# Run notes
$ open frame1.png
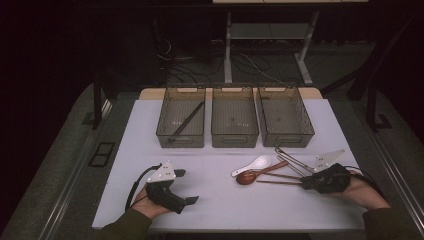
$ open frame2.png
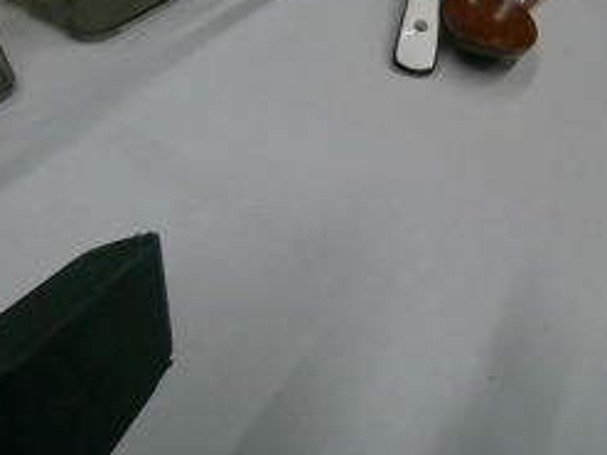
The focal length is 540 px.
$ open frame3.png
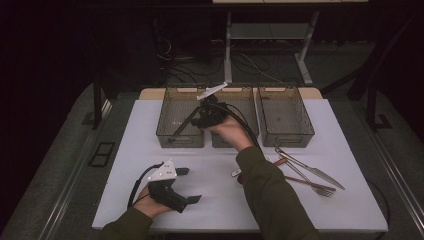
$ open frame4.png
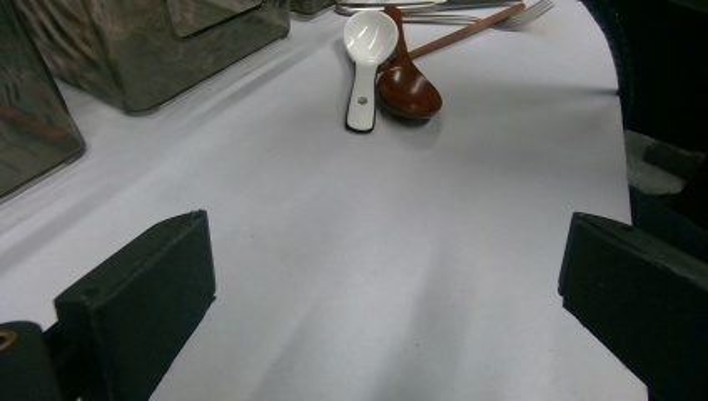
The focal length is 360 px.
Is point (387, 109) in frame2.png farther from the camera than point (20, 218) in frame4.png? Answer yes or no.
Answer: yes
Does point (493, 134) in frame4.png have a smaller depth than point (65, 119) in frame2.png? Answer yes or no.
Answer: no
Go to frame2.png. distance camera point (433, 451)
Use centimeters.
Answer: 12.2 centimeters
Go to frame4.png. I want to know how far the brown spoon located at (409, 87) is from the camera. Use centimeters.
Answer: 22.0 centimeters
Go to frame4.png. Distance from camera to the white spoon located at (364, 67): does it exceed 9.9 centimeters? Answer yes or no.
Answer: yes
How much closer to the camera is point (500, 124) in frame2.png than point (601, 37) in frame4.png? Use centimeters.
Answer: 19.7 centimeters
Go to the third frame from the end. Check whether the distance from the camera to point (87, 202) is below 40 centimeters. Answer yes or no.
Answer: yes
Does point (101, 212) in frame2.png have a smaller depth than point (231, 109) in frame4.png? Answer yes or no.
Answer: yes
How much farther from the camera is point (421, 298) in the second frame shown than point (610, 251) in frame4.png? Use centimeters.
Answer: 7.9 centimeters
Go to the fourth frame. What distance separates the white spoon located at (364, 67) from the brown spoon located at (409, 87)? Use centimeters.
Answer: 4.2 centimeters
